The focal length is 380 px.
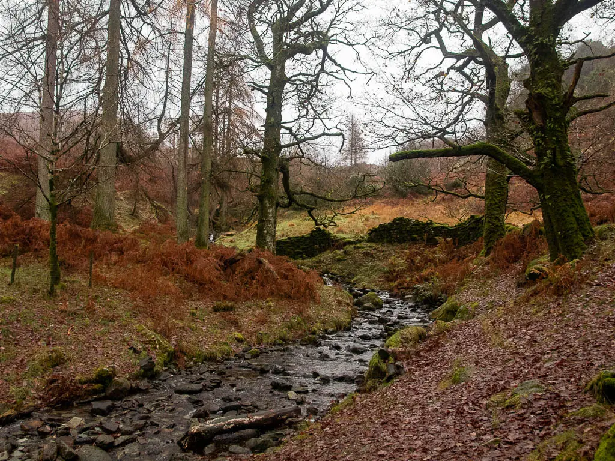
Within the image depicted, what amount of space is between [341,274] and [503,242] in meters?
8.61

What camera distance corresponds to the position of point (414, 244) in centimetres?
2033

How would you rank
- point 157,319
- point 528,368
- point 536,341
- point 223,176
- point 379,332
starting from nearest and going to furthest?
point 528,368, point 536,341, point 157,319, point 379,332, point 223,176

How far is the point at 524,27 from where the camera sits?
787 centimetres

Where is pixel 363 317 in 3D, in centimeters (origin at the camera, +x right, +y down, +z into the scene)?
(171, 269, 1180)

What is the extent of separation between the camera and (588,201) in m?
15.1

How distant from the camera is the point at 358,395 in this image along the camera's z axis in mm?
5398

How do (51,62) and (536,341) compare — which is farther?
(51,62)

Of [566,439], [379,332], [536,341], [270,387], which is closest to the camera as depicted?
[566,439]

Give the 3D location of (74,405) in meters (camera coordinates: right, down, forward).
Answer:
(-3.18, 2.39, 5.23)

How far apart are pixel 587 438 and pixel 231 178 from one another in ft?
60.2

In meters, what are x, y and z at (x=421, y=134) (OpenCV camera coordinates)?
(2.72, -2.29, 9.12)

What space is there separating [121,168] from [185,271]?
8.39 metres

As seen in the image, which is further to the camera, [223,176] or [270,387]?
[223,176]

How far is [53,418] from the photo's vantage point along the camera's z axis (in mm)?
4773

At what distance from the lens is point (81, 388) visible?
18.0 feet

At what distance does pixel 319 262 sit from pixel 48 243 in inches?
526

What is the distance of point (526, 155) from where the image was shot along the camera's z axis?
890 cm

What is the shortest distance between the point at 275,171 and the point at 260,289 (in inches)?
197

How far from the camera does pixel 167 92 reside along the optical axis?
14.0m

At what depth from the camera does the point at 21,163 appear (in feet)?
47.2

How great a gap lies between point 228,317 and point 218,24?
406 inches

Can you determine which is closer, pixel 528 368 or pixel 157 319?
pixel 528 368
